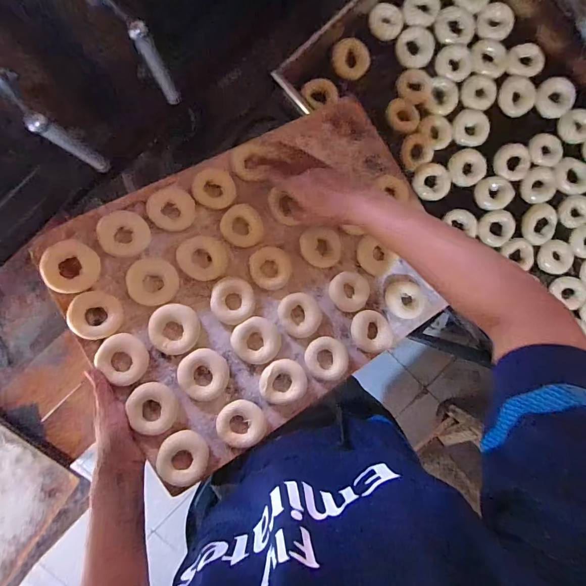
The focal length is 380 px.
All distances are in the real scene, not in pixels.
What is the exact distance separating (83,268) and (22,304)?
0.473 meters

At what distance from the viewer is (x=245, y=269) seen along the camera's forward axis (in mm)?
617

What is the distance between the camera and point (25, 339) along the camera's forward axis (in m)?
0.908

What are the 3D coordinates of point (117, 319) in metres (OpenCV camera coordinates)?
(-0.254, 0.038, 0.550)

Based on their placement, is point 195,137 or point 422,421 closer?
point 195,137

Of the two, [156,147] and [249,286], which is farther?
[156,147]

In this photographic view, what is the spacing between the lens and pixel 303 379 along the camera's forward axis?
587mm

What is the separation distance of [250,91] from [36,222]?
65.6 cm

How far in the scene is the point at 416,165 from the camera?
787mm

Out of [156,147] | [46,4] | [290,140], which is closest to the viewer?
[46,4]

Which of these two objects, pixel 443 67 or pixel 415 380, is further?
pixel 415 380

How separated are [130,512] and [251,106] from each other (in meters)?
1.036

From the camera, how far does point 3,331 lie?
0.889 m

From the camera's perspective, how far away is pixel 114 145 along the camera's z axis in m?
0.908

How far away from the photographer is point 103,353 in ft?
1.753

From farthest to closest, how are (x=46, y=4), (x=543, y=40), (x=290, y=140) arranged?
(x=543, y=40)
(x=290, y=140)
(x=46, y=4)

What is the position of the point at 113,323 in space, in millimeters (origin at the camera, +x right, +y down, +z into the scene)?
(-259, 44, 548)

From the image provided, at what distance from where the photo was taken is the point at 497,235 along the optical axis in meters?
0.787

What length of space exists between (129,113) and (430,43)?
2.211 ft

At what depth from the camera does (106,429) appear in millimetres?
516

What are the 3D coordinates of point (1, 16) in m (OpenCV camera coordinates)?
(-0.366, -0.347, 0.477)

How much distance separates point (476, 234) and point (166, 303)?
62.1cm

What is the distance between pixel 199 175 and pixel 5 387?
2.378ft
